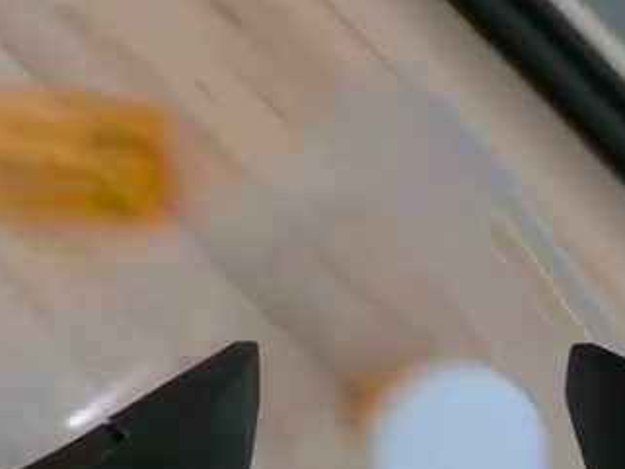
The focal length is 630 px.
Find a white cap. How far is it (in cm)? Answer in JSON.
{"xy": [458, 438], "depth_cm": 15.6}
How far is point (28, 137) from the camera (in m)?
0.18
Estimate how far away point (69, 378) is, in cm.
21.3
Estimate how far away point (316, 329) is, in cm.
22.4
